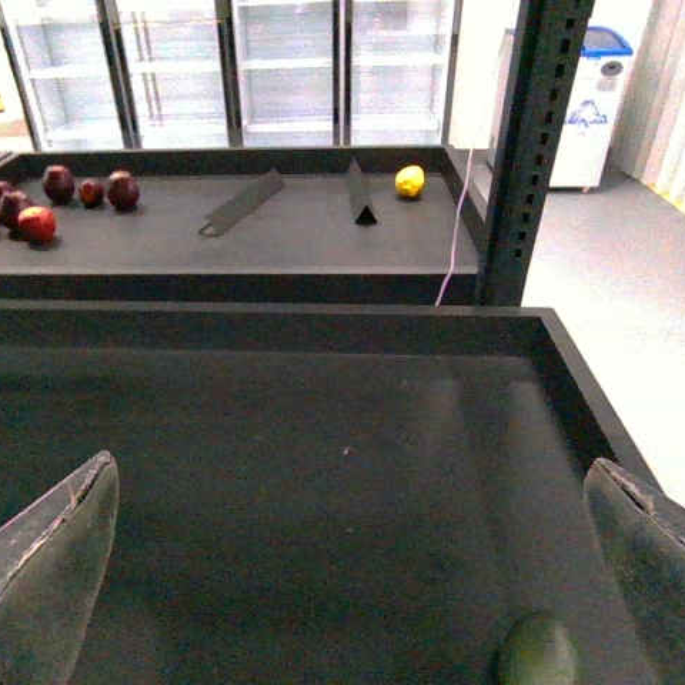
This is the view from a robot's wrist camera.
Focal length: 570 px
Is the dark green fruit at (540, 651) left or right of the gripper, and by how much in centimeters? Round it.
Right: 17 centimeters
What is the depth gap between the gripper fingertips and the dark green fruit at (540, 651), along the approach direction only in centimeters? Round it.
Approximately 18 centimeters
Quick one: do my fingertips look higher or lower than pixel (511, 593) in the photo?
Higher
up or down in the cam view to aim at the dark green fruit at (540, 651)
Down
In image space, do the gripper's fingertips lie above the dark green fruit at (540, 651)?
Yes
